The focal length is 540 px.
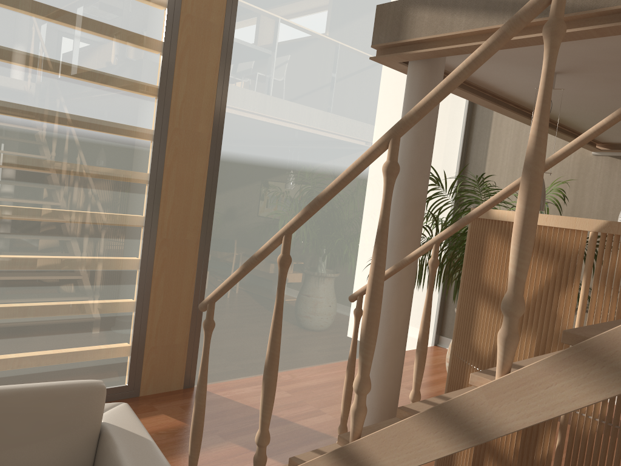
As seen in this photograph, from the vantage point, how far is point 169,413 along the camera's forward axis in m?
3.70

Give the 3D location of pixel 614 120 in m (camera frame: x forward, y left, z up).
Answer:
(1.98, -1.12, 0.41)

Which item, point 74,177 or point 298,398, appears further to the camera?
point 298,398

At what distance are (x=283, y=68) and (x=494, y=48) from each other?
330 centimetres

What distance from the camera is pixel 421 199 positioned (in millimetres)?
2977

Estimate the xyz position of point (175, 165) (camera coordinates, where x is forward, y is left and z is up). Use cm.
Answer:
(388, 97, 48)

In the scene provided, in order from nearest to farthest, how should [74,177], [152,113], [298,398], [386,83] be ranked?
[74,177], [152,113], [298,398], [386,83]

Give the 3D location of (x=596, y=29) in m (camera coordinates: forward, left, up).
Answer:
(2.17, -1.15, 0.82)

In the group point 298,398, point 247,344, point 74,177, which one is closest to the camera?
point 74,177

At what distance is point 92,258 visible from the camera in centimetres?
356

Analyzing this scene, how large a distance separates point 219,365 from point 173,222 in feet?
4.17

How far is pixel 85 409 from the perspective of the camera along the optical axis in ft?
6.92

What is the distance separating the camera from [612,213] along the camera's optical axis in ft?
17.3

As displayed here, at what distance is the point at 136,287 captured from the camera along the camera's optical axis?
3795 millimetres

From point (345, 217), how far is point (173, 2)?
244 centimetres

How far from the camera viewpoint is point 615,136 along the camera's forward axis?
482cm

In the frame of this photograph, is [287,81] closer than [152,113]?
No

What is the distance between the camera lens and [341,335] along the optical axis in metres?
5.37

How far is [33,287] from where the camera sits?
10.9 ft

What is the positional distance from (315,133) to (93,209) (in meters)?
2.06

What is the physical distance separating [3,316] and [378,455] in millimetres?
2675

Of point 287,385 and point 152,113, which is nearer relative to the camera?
point 152,113

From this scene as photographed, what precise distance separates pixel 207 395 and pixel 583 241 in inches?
116
